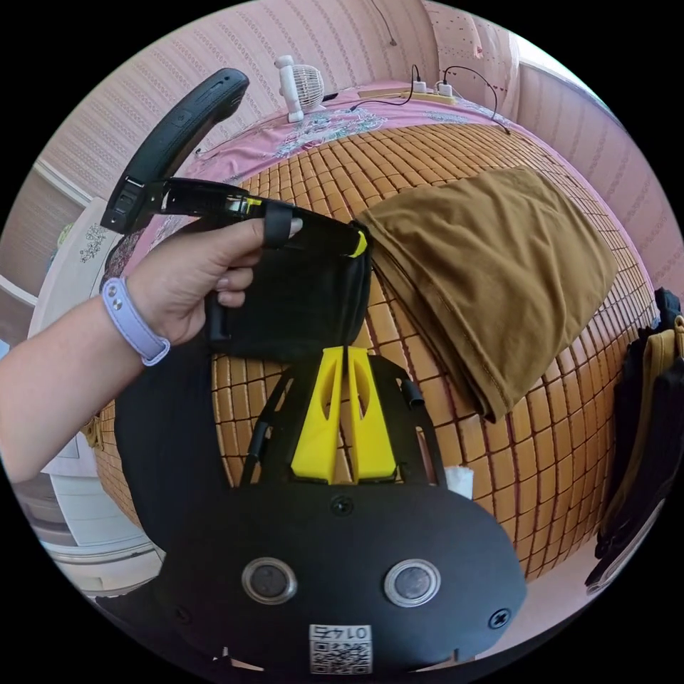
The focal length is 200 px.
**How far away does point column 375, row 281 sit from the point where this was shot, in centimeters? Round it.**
20 centimeters.

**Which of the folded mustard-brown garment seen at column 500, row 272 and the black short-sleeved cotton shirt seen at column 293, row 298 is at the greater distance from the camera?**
The black short-sleeved cotton shirt.

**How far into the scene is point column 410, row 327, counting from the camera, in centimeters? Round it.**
18 centimeters.

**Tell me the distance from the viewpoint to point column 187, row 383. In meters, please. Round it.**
0.24 meters.

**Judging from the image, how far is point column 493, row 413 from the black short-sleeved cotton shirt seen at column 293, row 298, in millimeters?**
223 millimeters.

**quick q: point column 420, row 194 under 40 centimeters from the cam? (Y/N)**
Y.

